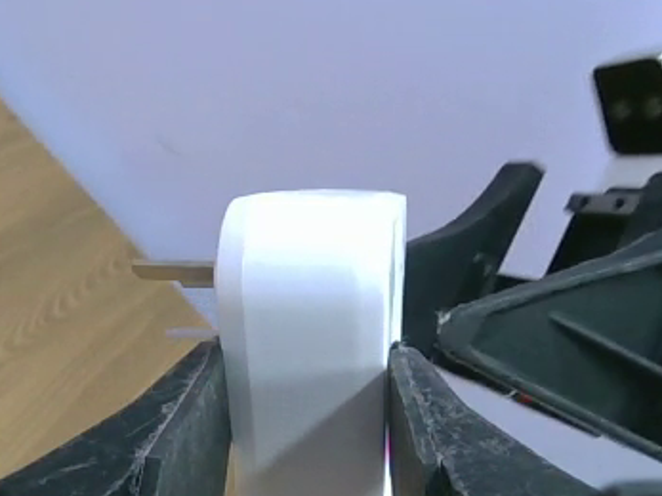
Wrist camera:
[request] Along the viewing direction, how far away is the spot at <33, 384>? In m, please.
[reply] 0.516m.
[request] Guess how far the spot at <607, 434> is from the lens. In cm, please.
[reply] 21.6cm.
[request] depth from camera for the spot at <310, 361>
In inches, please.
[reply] 5.0in.
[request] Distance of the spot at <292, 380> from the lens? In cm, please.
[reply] 13.0cm.
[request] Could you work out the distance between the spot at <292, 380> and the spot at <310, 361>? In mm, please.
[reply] 5mm.
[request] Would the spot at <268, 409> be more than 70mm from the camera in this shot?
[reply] Yes.
